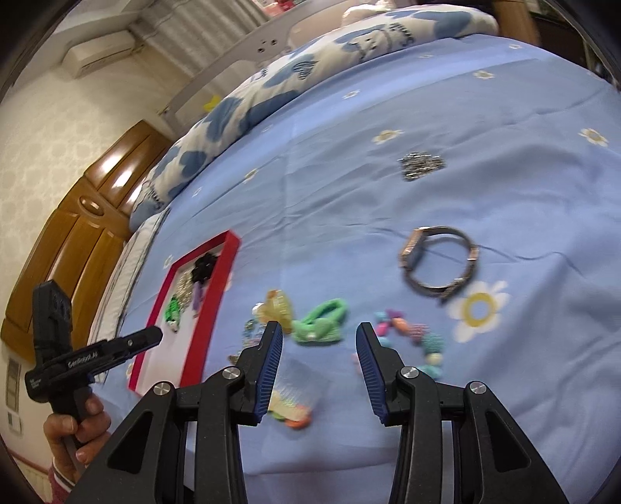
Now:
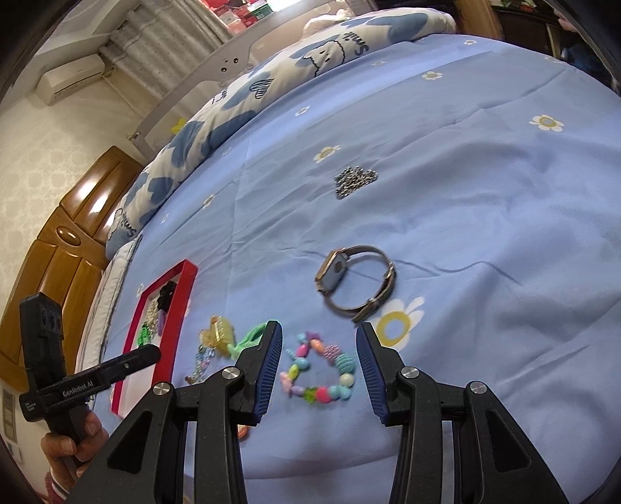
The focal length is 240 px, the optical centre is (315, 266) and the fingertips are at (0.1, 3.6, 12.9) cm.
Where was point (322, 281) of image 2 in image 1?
[407, 257]
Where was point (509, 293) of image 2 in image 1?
[576, 284]
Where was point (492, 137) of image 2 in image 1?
[551, 142]
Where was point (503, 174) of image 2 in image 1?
[561, 178]
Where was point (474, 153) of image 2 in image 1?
[536, 154]
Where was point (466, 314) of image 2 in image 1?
[545, 299]
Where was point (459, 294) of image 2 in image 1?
[538, 280]
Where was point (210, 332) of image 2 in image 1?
[266, 306]
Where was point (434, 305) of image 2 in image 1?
[517, 289]
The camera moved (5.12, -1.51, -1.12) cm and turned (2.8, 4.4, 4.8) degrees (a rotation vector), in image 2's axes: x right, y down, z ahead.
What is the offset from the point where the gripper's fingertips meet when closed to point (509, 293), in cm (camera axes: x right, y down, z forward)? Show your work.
Same point in image 1: (576, 284)
Lens distortion: too large to triangulate
Depth: about 11.1 cm
Right of the camera: about 11.9 cm
Down from the camera: about 1.7 cm
From the fingertips = (right, down, depth) - fingertips = (11.9, 1.7, 11.1) - (0.1, 3.6, 12.9) = (11.8, -1.9, -1.8) cm
Would the fingertips close on that exact spot? no
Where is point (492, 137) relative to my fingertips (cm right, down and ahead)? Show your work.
Same point in image 1: (551, 142)
Lens distortion: too large to triangulate
Depth: about 17.2 cm
Right of the camera: about 18.6 cm
Down from the camera: about -13.6 cm
From the fingertips = (right, down, depth) - fingertips = (18.6, -13.6, 17.2) - (0.1, 3.6, 12.9) = (18.5, -17.2, 4.3) cm
Would the fingertips close on that exact spot? no
